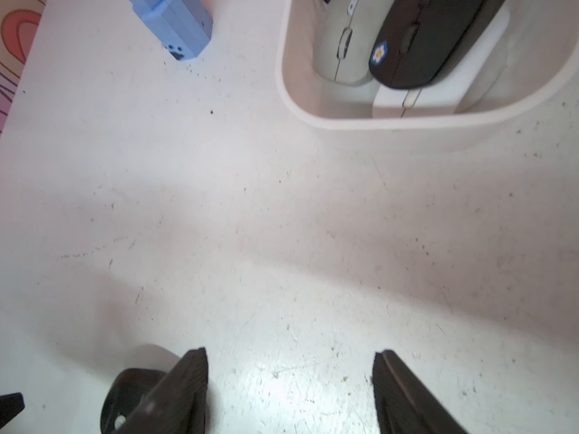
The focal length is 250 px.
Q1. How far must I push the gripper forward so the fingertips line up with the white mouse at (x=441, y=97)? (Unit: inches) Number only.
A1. 5.0

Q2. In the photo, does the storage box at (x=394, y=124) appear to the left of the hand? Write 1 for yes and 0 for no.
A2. 0

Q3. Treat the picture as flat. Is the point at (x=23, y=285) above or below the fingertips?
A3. above

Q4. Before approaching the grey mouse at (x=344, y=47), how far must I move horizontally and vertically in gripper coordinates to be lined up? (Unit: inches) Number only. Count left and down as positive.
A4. (-1.5, -4.6)

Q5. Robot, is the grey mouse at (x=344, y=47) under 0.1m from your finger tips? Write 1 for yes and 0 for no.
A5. 0

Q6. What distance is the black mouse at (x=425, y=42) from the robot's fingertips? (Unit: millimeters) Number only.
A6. 189

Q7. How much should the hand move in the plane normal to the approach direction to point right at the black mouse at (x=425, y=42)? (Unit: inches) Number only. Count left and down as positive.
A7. (-3.2, -4.4)

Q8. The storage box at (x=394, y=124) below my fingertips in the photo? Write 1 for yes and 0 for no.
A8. 0

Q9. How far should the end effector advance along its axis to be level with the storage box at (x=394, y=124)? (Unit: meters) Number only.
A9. 0.092

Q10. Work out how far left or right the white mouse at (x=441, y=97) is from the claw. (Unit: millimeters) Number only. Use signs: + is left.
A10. -99

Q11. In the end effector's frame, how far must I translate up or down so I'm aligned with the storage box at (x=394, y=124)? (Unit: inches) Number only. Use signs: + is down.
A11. -2.8

